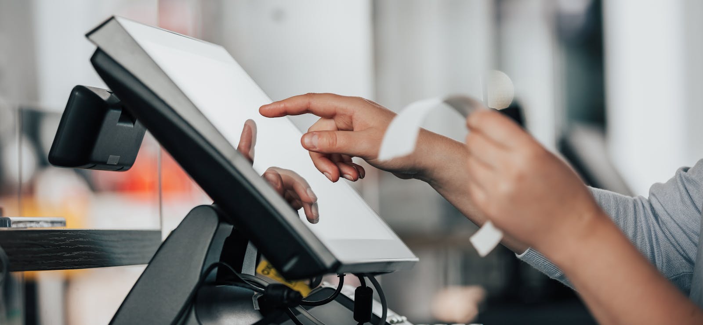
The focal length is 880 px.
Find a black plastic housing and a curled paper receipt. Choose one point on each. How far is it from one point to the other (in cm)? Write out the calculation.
Black plastic housing: at (96, 133), depth ≈ 86.9 cm
Curled paper receipt: at (409, 140), depth ≈ 69.0 cm
Gap in the image plane ≈ 29.9 cm
Depth gap = 86.9 - 69.0 = 17.9 cm
Total distance = √(gap in the image plane² + depth gap²) = √(29.9² + 17.9²) = 34.8 cm
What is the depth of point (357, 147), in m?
0.936
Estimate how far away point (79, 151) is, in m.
0.865
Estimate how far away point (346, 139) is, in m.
0.927
